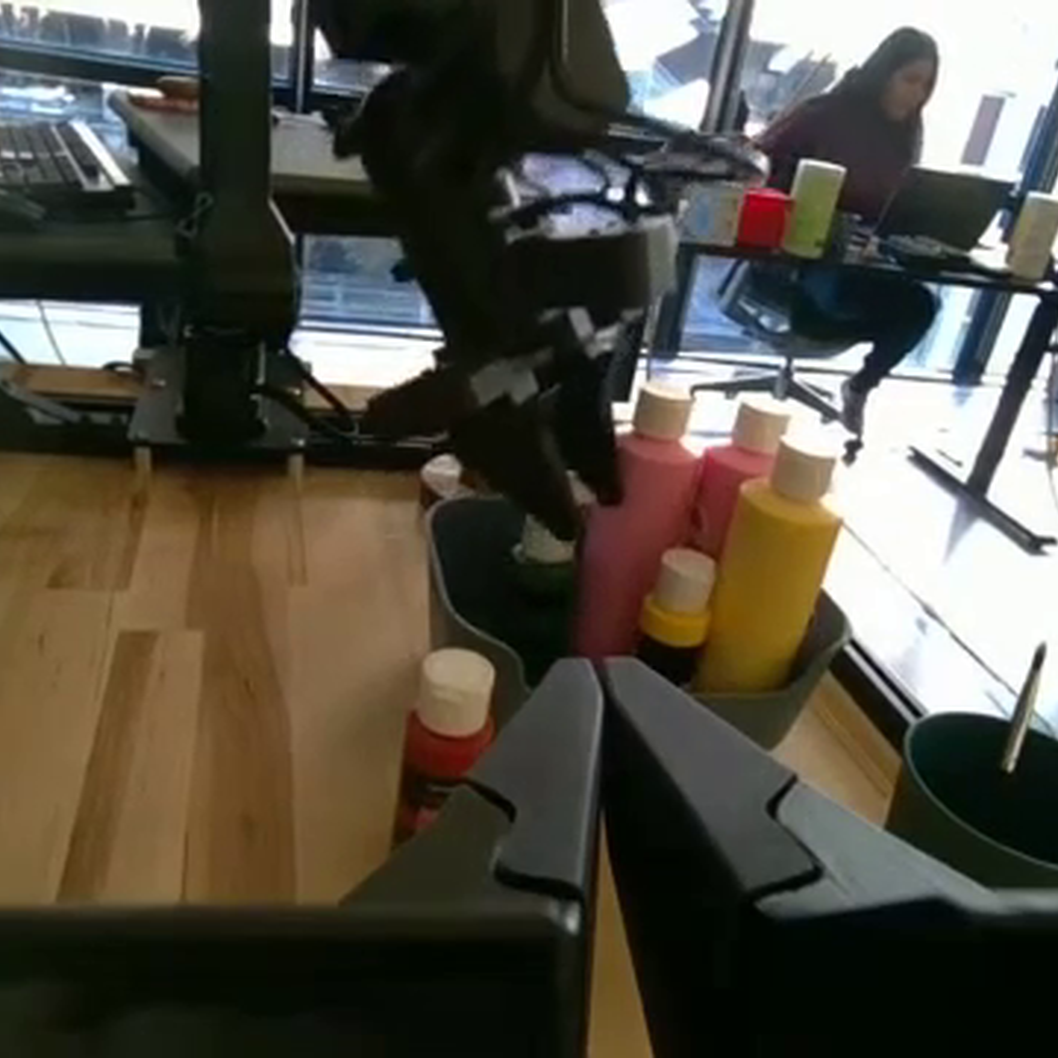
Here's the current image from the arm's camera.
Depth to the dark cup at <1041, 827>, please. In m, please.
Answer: 0.357m.
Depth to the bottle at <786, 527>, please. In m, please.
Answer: 0.432m.
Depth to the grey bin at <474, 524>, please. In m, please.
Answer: 0.529m.
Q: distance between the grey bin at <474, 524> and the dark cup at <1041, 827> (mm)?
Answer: 304mm.
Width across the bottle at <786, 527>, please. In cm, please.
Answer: 4.8cm.
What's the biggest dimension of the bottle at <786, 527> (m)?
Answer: 0.130m.
